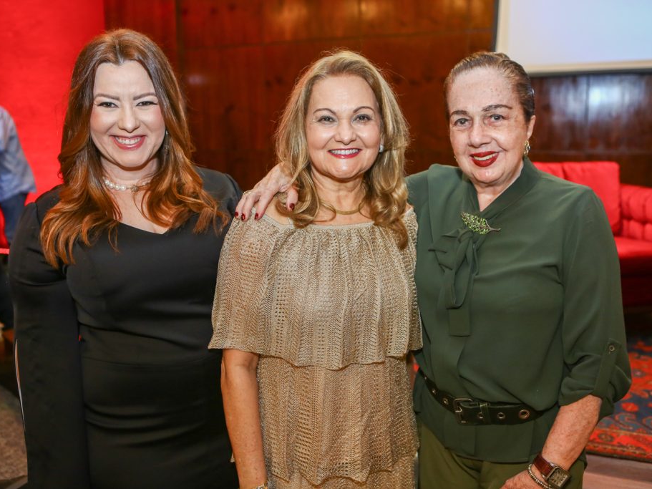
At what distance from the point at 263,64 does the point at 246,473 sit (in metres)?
5.83

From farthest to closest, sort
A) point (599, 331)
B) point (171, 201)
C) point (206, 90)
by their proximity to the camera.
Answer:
point (206, 90), point (171, 201), point (599, 331)

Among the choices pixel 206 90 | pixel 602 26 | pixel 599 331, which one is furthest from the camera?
pixel 206 90

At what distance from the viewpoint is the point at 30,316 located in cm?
146

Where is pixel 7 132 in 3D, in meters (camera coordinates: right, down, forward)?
(-2.85, -1.00, 5.19)

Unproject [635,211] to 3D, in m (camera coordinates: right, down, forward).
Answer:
(2.37, -0.25, 4.55)

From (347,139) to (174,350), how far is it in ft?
2.33

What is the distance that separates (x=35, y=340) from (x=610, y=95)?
5428 mm

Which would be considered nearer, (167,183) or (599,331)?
(599,331)

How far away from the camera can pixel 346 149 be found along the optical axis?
1.44 metres

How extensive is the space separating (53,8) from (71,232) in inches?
216

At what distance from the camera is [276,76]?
661 cm

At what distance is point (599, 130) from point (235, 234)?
5.02 meters

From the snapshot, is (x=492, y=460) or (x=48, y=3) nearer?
(x=492, y=460)

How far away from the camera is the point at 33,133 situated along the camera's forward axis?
6.15 metres

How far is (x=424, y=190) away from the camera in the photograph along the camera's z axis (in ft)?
5.67

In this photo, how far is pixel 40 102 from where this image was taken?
606 cm

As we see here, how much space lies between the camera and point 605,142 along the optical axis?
5.53m

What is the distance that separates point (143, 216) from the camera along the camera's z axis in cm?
156

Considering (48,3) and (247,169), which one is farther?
(247,169)

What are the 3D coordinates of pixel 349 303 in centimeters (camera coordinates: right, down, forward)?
(6, 14, 141)

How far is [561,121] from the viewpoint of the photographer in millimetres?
5588

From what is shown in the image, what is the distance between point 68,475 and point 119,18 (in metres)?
6.91
